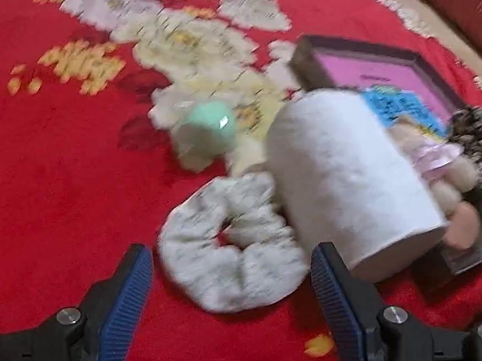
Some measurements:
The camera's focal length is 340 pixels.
If every pixel's y is replaced by the image height minus y, which side of the pale scrunchie does the towel roll land on, right or left?
Answer:
Right.
Suppose the image were accidentally flipped horizontally. Would the towel roll then show up to the left or right of the pale scrunchie?
Answer:
Left.
If the photo were read like a map with north at the top, which of the towel roll or the pale scrunchie would be further south?
Answer:
The pale scrunchie.
After rotating the image 180 degrees, would the pale scrunchie be shown lower than the towel roll?
Answer:
No.
